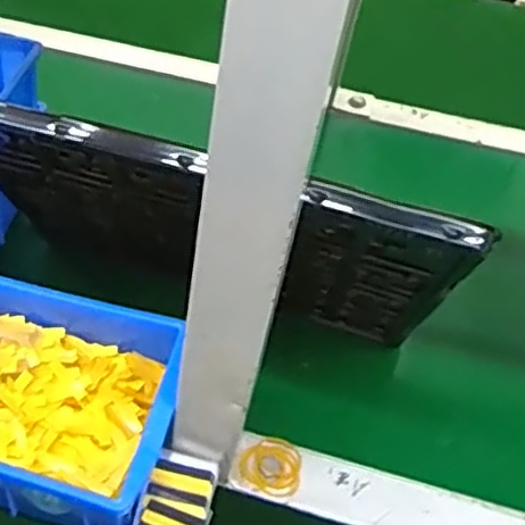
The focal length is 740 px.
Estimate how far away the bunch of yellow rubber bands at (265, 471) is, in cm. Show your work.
Edges: (236, 467), (301, 467)
Physical size ≈ 4.2 cm
Size in the image = 301 - 236 = 65 px
Distance from the camera = focal length * physical size / size in the image = 740 * 4.2 / 65 = 47.8 cm
